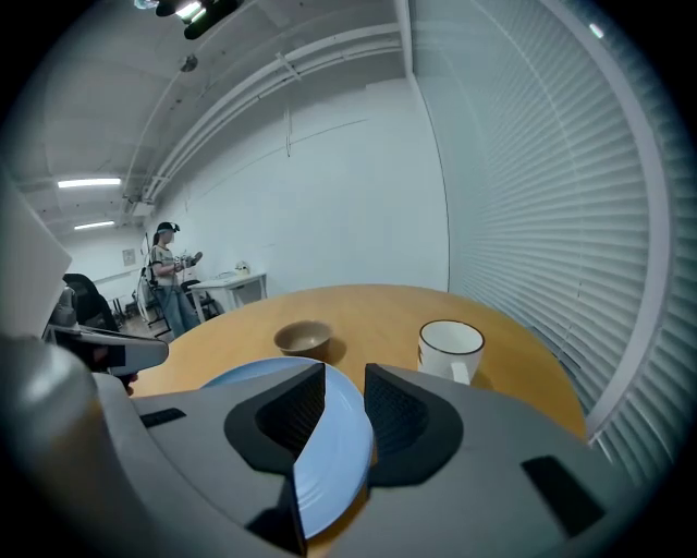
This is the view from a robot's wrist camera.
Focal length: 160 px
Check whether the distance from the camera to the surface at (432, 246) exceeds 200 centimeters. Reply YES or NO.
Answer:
NO
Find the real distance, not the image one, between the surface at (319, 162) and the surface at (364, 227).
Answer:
79 centimeters
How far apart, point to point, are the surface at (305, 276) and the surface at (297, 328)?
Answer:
138 centimeters
